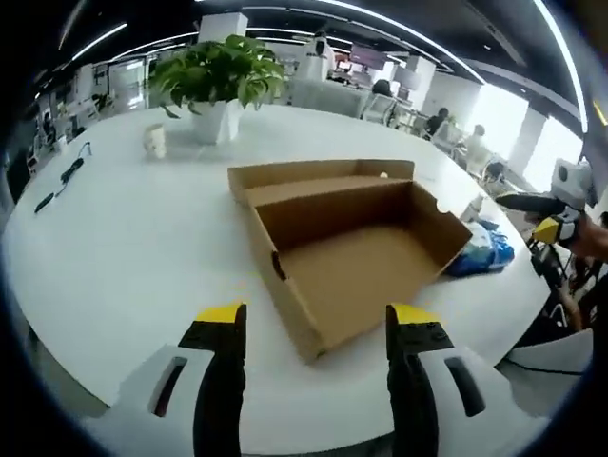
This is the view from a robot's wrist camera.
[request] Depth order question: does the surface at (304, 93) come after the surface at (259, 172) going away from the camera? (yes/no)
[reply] yes
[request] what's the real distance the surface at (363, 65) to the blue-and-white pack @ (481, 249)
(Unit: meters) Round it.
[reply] 3.53 m
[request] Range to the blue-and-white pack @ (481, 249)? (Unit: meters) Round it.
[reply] 0.26 m
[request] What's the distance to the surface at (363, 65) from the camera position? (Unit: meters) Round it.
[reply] 2.41 m
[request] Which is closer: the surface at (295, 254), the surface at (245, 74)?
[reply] the surface at (295, 254)
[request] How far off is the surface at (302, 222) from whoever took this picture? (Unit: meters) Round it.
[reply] 0.26 m
